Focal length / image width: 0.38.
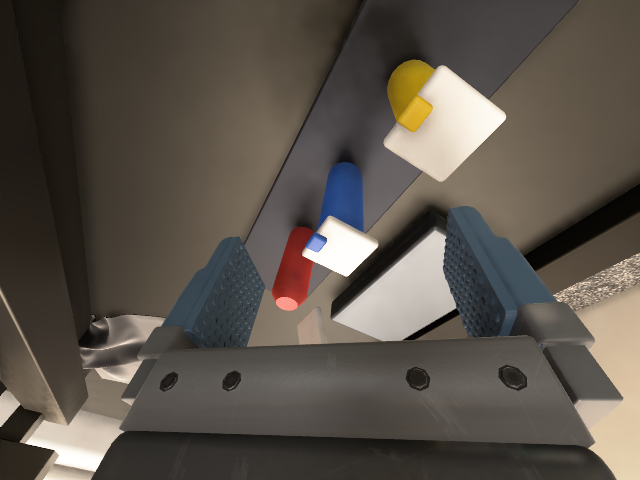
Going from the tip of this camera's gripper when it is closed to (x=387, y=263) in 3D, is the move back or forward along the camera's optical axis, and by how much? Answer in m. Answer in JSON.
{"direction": "forward", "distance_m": 0.106}

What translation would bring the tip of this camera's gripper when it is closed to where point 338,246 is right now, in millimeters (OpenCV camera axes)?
(-2, -3, 3)

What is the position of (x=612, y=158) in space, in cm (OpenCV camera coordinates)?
(19.7, -5.5, 17.8)

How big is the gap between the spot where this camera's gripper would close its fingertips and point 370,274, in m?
0.134

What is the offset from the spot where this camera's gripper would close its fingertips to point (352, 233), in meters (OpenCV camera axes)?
(0.005, -0.010, -0.003)

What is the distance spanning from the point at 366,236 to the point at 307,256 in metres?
0.033

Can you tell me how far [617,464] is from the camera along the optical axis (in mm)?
996

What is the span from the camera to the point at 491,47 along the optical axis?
0.459 ft

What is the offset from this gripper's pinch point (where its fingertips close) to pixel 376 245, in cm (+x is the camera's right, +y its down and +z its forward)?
(1.7, -0.4, 0.0)

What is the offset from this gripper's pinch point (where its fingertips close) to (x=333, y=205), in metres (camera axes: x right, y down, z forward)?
(-0.004, -0.026, 0.017)

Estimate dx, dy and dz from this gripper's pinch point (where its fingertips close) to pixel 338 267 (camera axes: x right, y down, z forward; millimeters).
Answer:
(-1, 8, 13)

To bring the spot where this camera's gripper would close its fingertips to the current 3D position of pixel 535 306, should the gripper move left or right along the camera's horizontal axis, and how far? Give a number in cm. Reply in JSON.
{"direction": "right", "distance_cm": 4.4}

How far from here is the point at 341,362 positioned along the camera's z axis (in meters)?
0.062

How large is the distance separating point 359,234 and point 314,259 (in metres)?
0.029

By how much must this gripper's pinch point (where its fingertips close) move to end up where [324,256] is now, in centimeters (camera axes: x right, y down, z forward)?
(-0.9, 0.2, 0.9)

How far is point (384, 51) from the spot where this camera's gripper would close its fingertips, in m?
0.115

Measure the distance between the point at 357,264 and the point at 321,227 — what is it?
1.17 inches

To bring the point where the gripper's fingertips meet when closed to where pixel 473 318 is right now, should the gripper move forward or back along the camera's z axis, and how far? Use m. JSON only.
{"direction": "back", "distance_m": 0.036}

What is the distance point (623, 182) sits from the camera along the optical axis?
0.187 meters

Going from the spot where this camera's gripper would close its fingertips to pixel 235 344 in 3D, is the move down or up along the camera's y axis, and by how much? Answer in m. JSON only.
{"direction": "down", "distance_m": 0.038}
